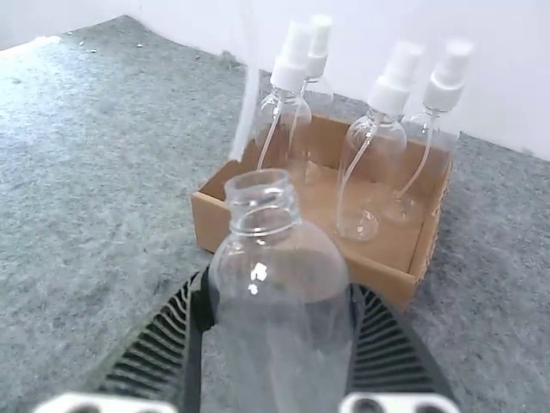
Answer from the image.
Input: Could you estimate how far the point at (523,186) is from the camera?
[1] 86.9 cm [2] 131.3 cm [3] 57.5 cm [4] 38.1 cm
Output: [4] 38.1 cm
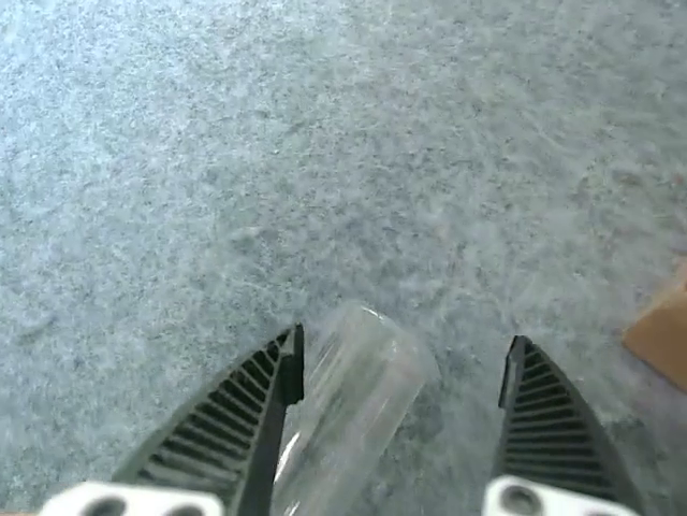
Input: Could you estimate how far the point at (218,288) is from the camera?
[1] 38.4 cm [2] 22.6 cm
Output: [2] 22.6 cm
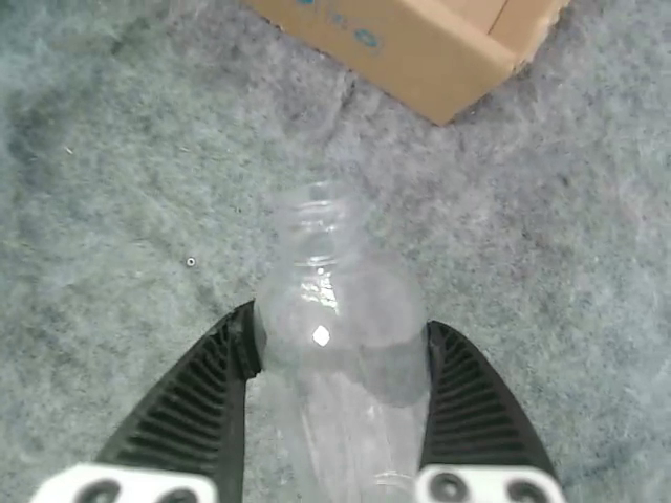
Input: Could you estimate how far the grey table at (125,188) is from the camera?
[1] 7.7 cm [2] 16.3 cm
Output: [2] 16.3 cm
